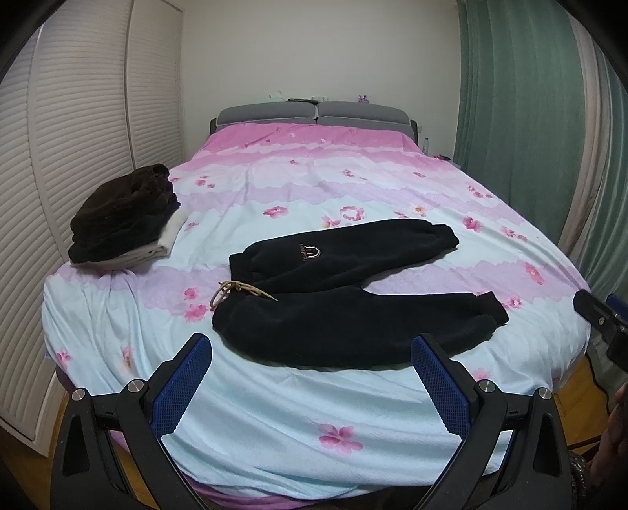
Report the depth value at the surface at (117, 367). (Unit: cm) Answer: 27.9 cm
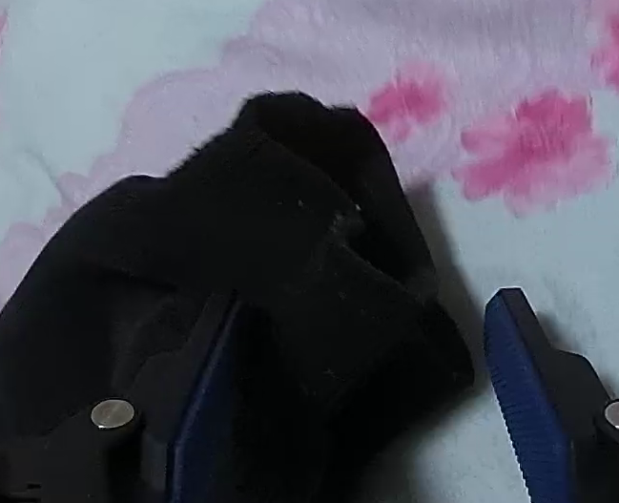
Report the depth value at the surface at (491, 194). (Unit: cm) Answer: 15.4 cm
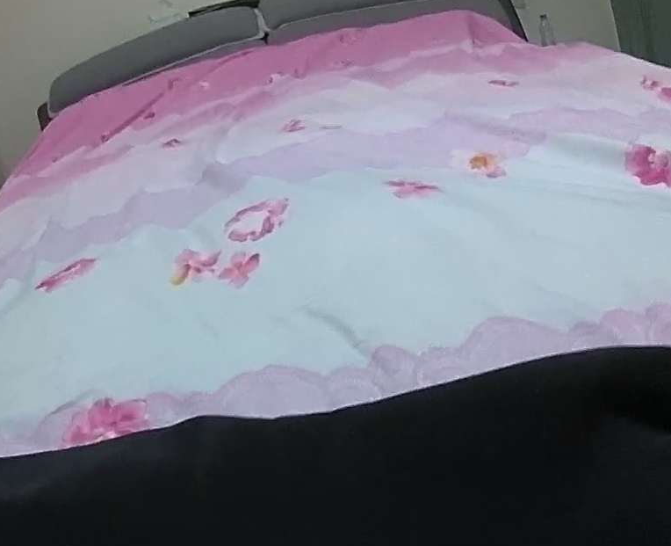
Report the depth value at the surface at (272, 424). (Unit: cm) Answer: 23.4 cm
